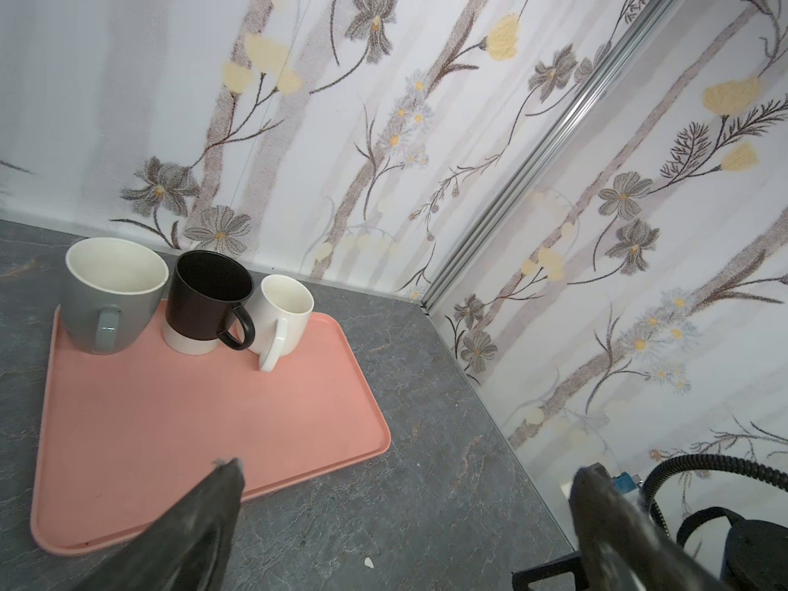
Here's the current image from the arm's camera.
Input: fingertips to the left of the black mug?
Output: No
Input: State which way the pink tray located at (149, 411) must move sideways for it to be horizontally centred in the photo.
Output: Right
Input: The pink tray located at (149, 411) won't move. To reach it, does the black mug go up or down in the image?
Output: Down
